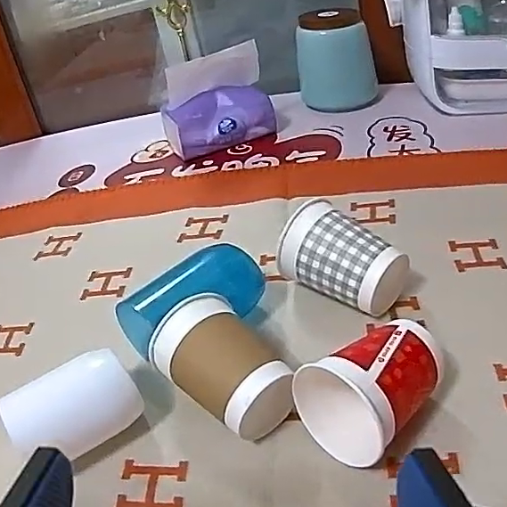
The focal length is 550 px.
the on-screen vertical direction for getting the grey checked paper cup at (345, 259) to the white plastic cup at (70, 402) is down
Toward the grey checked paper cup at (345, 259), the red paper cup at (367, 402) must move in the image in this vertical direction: up.
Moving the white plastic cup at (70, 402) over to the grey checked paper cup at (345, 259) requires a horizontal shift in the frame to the right.
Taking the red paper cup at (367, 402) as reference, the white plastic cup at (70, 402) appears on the left side in the photo.
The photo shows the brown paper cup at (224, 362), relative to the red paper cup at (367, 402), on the left.
